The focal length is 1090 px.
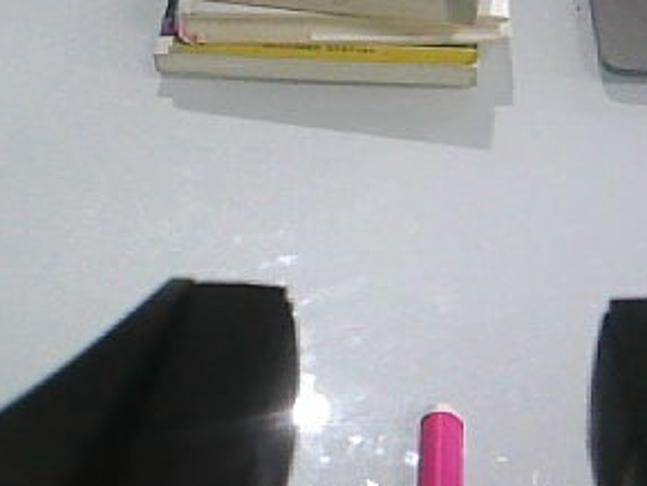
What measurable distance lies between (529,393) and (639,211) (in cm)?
10.4

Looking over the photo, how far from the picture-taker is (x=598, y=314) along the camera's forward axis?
1.440 ft

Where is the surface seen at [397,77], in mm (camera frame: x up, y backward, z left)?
(79, -520, -35)

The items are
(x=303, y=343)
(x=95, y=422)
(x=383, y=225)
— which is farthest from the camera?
(x=383, y=225)

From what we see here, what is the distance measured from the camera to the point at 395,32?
510mm

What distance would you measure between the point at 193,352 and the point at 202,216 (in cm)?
37.8

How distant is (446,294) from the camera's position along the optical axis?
0.451 meters

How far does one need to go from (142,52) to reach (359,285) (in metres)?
0.176

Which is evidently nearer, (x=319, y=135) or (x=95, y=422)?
(x=95, y=422)

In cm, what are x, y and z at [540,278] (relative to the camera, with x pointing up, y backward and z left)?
(-1.5, -45.4, -9.0)

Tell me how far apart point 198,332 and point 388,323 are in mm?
338

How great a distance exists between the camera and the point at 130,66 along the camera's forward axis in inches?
21.26

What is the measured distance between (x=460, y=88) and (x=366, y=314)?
136 mm

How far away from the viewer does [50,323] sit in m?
0.452

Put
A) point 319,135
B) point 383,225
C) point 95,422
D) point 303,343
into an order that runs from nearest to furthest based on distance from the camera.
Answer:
1. point 95,422
2. point 303,343
3. point 383,225
4. point 319,135

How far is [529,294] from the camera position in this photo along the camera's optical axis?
17.68 inches

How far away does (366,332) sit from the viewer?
44.2 cm

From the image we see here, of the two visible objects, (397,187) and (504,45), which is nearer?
(397,187)

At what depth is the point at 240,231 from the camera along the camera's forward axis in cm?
47.6

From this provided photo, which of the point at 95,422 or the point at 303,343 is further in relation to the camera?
the point at 303,343

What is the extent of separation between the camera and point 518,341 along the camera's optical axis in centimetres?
43.6

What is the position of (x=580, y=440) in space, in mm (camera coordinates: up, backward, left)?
(-73, -410, -95)

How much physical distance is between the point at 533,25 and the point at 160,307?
18.44 inches
